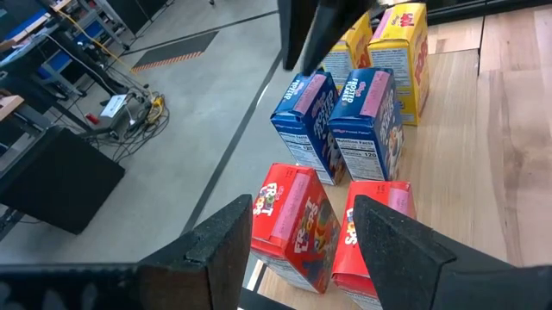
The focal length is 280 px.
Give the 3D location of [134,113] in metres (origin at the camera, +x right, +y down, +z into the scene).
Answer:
(-1.489, -0.462, 2.884)

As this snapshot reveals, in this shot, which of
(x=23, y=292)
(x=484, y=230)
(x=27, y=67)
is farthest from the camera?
(x=27, y=67)

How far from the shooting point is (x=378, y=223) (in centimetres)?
8.4

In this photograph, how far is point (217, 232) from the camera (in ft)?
0.238

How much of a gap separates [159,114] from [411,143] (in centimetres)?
268.3

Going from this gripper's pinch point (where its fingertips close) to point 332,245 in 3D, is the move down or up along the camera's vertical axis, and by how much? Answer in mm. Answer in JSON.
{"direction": "down", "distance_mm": 70}

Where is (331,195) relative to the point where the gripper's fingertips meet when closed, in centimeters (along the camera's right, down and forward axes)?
(5.5, 2.8, 23.1)

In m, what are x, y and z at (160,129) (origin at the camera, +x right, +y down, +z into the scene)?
(-1.054, -0.252, 2.498)

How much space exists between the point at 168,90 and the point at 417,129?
9.807 ft

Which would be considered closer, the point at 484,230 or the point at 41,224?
the point at 484,230

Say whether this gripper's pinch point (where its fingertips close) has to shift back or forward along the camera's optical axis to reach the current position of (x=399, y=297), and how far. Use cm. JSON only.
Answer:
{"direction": "back", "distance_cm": 3.6}

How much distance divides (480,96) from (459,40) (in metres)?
0.139

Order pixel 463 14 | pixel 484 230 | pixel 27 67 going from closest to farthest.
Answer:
pixel 484 230 < pixel 463 14 < pixel 27 67

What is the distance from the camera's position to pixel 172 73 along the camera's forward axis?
3182mm

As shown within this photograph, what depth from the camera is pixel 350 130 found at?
9.46 inches

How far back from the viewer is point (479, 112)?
37.4 cm

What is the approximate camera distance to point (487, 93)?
0.386m

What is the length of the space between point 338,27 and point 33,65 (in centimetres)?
302.1

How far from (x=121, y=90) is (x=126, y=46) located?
2.063 metres

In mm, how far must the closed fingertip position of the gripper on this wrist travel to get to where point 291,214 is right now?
98

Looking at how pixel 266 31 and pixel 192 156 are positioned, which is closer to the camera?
pixel 192 156

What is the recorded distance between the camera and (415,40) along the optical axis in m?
0.280

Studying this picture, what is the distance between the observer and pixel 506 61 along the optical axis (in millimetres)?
406

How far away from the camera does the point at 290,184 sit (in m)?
0.218

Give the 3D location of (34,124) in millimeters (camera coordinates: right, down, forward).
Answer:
(-1922, -263, 2180)

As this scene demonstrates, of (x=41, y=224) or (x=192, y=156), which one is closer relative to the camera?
(x=192, y=156)

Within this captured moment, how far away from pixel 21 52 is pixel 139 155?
115.8cm
